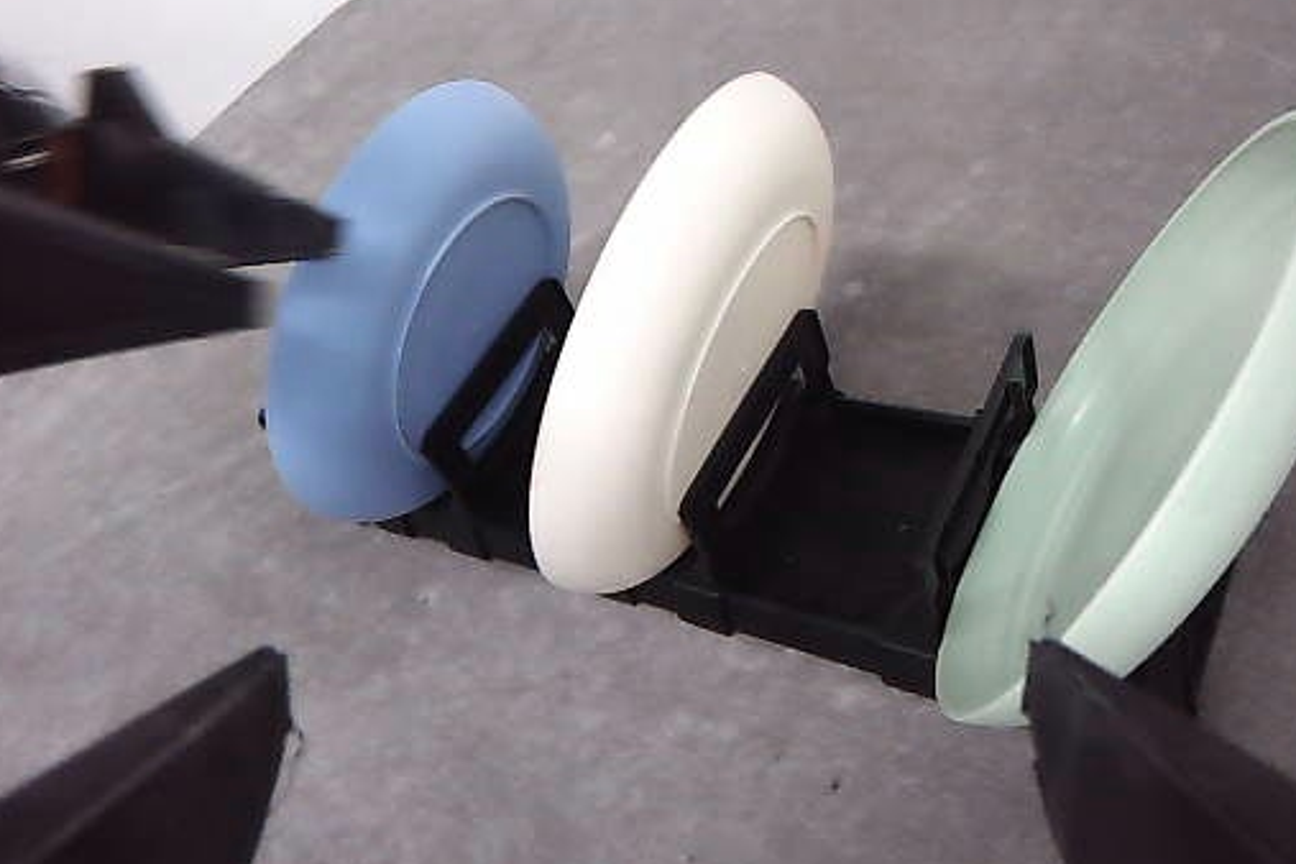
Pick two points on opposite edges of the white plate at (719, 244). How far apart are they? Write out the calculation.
True size ≈ 18.2 cm
Edges: (550, 577), (801, 99)
Size in pixels = √((801 - 550)² + (577 - 99)²) = 540 px
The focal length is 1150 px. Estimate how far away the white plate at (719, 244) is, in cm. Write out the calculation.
Depth = focal length × true size / size in pixels = 1150 × 18.2 / 540 = 38.8 cm
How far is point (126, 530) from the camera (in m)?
0.647
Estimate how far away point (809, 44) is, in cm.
73.2
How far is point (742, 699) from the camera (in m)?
0.438
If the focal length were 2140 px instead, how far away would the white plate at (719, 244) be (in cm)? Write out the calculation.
Depth = focal length × true size / size in pixels = 2140 × 18.2 / 540 = 72.1 cm
